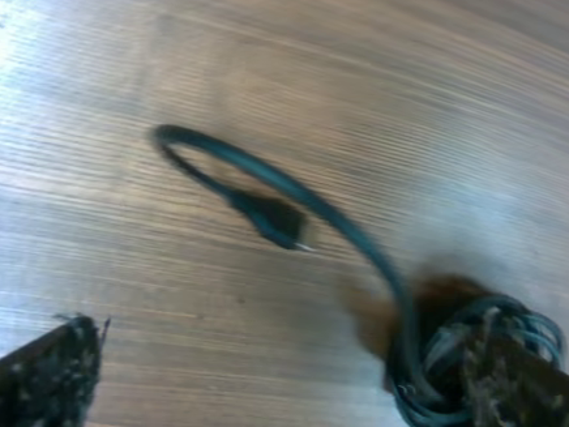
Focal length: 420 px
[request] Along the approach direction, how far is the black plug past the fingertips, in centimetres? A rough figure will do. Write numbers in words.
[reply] Thirteen centimetres
